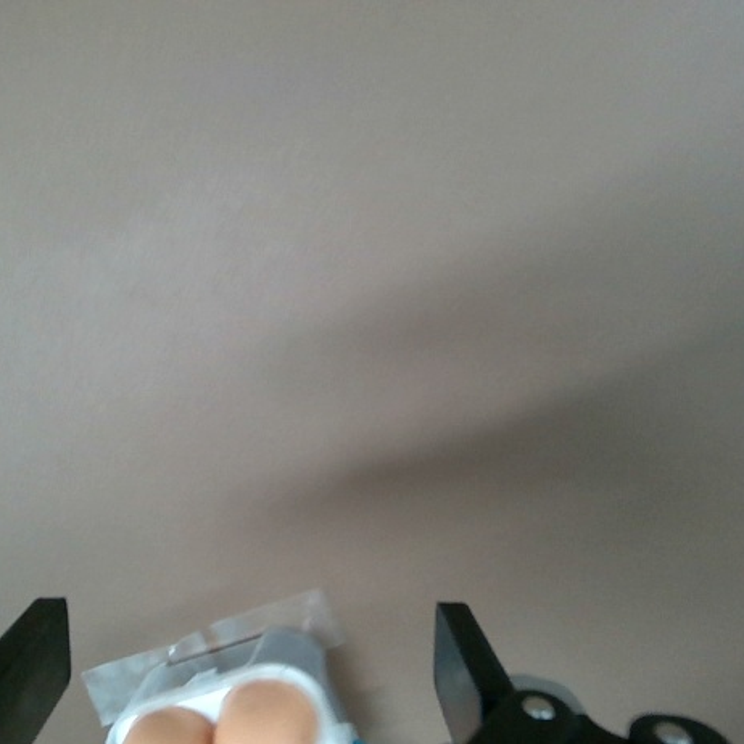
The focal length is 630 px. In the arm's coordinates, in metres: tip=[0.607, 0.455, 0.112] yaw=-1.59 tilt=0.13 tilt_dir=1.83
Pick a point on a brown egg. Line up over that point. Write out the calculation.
Brown egg: pixel (171, 739)
Going straight down, the gripper lands at: (305, 484)
Offset right in the picture ≈ -0.054 m
Offset up in the picture ≈ -0.104 m
Picture right, in the arm's axes = (cos(yaw), sin(yaw)) = (cos(-1.59), sin(-1.59)) = (-0.019, -1.000)
Picture up, in the arm's axes = (-sin(yaw), cos(yaw)) = (1.000, -0.019)
Move = offset right * picture right + offset up * picture up = -0.054 * (-0.019, -1.000) + (-0.104) * (1.000, -0.019) = (-0.103, 0.056) m
Target = tip + move = (0.607, 0.455) + (-0.103, 0.056) = (0.504, 0.511) m
Distance to move = sqrt((-0.103)^2 + 0.056^2) = 0.117 m
Lined up already (within 0.02 m)? 0.117 >= 0.02, so no
